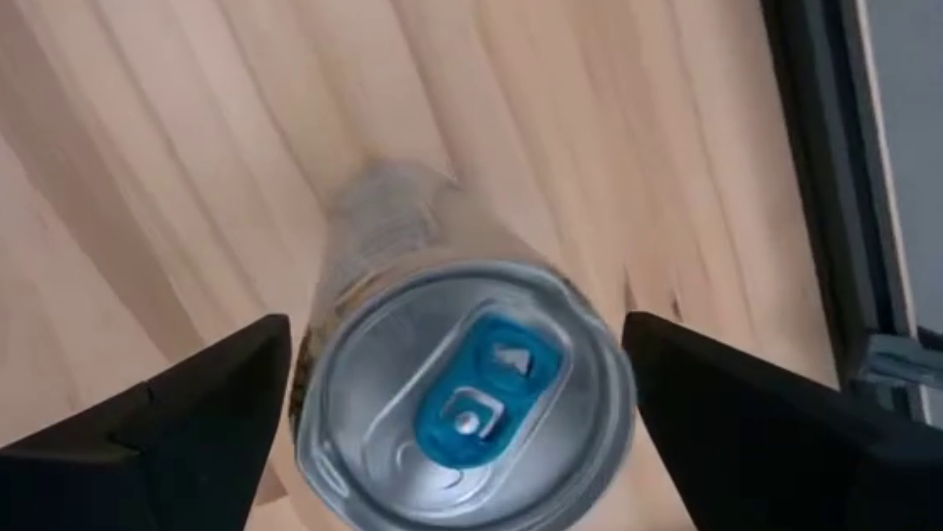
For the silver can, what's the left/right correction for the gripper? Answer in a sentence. The TCP must translate sideways to align with the silver can, by 3 mm to the left.
